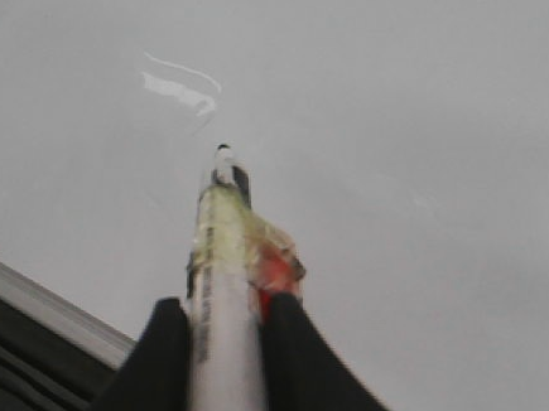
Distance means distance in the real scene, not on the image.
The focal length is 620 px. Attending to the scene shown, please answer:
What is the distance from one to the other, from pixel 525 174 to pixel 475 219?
0.028 metres

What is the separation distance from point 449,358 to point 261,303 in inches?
7.74

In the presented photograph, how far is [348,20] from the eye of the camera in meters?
0.295

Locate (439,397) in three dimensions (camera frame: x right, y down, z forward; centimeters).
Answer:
(7.3, 8.5, 28.7)

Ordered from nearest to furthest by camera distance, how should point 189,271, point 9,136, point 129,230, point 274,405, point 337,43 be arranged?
1. point 274,405
2. point 189,271
3. point 337,43
4. point 129,230
5. point 9,136

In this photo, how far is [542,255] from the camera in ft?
0.884

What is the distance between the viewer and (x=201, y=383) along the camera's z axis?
94 millimetres

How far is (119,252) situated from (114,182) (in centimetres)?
4.0

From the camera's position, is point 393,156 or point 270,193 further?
point 270,193

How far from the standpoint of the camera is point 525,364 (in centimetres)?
27.3

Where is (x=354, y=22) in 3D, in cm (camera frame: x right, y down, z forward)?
(3.8, -8.7, 29.5)

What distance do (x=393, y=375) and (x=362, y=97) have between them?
0.129 metres

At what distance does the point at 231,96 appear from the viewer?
0.320m

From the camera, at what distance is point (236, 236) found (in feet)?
0.446

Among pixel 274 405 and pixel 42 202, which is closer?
pixel 274 405

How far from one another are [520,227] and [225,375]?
0.690 feet

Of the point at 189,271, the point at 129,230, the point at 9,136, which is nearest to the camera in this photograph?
the point at 189,271

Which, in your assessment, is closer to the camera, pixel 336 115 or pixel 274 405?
pixel 274 405

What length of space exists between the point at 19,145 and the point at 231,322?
0.310 m

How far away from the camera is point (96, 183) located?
35.2 cm

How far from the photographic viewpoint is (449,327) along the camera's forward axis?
284 mm

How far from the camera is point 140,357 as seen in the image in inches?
3.54

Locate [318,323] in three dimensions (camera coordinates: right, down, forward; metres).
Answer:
(0.021, 0.057, 0.306)
